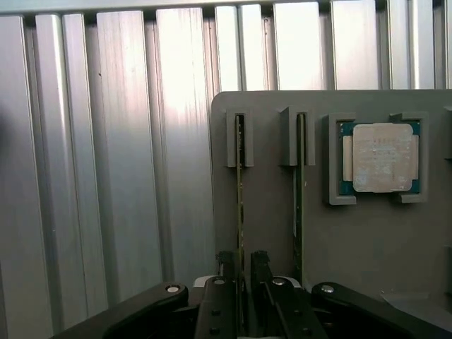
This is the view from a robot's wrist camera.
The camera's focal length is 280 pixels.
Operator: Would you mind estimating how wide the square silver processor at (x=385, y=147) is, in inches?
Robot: around 1.7 inches
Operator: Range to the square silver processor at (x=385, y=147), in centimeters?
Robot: around 17.2 centimeters
